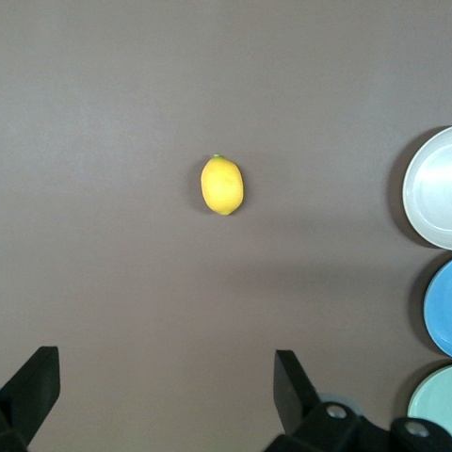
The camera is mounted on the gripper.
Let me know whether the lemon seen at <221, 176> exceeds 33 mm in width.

yes

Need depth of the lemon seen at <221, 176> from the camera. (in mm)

about 531 mm

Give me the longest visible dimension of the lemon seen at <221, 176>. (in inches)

about 3.6 in

